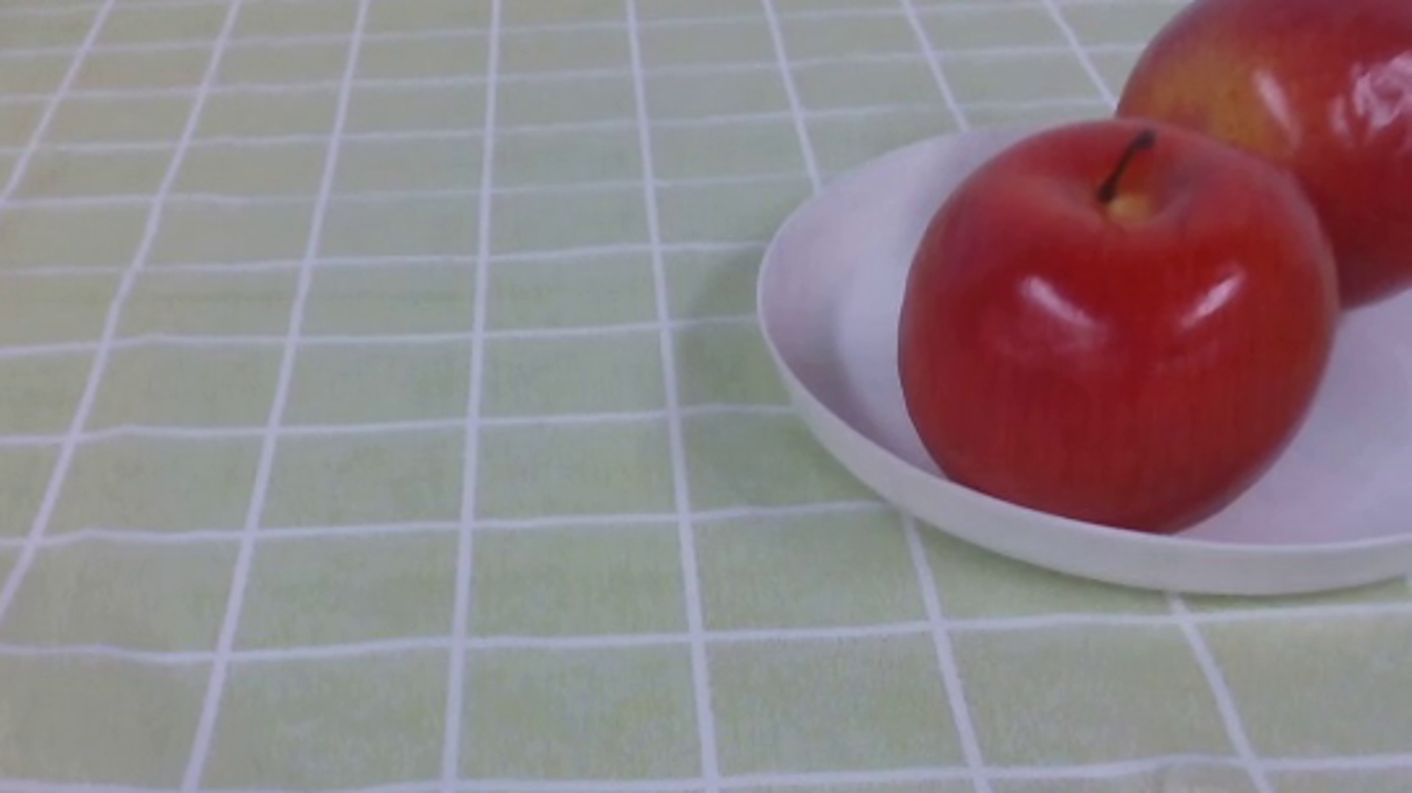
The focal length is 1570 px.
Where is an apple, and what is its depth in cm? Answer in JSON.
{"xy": [1118, 298], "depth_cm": 28.2}
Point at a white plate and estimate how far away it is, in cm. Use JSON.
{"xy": [1321, 520], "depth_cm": 32.9}
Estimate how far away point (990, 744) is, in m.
0.291
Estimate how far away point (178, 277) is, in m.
0.439
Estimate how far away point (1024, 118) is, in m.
0.484
